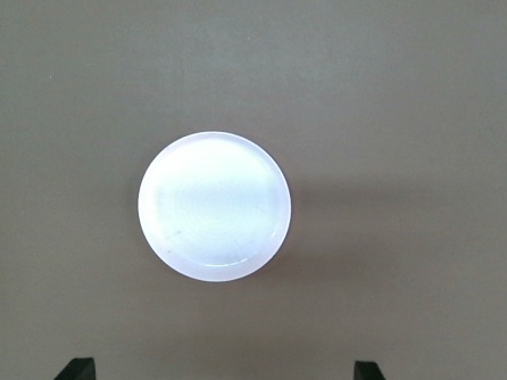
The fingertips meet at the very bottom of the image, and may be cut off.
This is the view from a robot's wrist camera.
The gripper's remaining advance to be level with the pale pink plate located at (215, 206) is 38.7 centimeters.
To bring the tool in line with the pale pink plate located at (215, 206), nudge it left.
